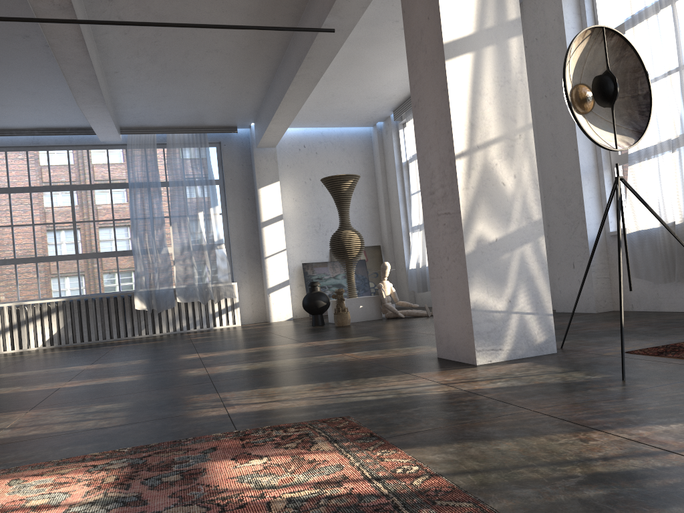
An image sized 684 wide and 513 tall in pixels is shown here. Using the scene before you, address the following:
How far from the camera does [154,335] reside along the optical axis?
1111 centimetres

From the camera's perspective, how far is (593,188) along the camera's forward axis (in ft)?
21.4

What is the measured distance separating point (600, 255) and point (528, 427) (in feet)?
16.0

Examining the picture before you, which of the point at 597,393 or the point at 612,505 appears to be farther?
the point at 597,393

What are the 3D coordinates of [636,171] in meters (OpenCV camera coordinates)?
(2.68, -0.98, 5.89)

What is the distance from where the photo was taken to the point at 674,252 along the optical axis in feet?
18.3

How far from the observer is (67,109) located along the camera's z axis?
9857mm

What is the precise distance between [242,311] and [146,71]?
16.6 feet

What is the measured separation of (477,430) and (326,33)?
5.75 metres

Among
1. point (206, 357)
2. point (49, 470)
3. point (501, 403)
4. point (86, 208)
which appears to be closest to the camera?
point (49, 470)

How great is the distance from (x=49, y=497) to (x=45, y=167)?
10783 millimetres

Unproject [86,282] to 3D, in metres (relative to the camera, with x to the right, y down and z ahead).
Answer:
(-5.26, 0.24, 11.09)

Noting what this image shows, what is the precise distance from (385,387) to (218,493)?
1.59 m

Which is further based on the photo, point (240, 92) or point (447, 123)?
point (240, 92)

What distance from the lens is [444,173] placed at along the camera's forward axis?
151 inches

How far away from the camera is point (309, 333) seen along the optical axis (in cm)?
770

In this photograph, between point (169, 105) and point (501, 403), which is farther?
point (169, 105)

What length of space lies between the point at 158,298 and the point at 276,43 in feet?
17.2

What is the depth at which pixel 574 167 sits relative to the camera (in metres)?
6.57

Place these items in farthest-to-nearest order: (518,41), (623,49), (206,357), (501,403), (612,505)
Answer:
(206,357), (518,41), (623,49), (501,403), (612,505)

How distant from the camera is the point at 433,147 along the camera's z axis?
3955mm

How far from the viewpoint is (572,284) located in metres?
6.78

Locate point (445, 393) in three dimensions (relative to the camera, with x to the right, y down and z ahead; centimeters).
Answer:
(38, 60, 288)
